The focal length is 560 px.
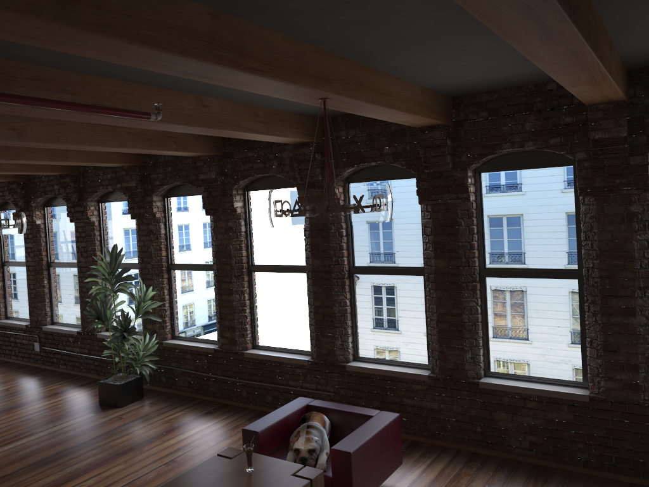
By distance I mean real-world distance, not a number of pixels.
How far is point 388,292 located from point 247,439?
2.14m

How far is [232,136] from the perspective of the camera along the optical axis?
17.1 ft

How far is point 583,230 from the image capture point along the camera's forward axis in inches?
191

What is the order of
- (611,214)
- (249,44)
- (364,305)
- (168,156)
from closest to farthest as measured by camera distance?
1. (249,44)
2. (611,214)
3. (364,305)
4. (168,156)

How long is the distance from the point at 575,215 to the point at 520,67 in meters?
1.55

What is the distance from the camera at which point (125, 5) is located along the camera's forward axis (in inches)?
87.4

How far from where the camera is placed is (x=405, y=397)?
18.9 ft

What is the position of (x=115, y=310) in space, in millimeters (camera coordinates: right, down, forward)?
(-2872, 1276, 7721)

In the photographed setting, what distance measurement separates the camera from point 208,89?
4.38 meters

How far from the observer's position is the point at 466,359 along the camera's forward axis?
5.40m

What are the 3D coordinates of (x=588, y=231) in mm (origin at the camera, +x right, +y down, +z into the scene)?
(2258, 116, 4803)

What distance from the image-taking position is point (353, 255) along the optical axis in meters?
6.24

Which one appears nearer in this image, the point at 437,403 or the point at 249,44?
the point at 249,44

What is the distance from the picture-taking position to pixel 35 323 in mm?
9444

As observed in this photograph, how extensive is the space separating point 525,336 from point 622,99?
2.26m

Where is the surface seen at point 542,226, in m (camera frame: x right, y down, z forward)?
(2.00, 0.08, 5.14)

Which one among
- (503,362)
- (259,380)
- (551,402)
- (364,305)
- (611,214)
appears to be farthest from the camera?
(259,380)

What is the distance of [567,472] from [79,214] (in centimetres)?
726

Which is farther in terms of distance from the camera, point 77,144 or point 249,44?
point 77,144

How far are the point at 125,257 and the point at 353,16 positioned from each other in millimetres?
6533

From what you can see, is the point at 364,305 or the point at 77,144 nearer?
the point at 77,144

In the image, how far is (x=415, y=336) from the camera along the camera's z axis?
19.2 feet

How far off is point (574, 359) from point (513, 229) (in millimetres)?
1266
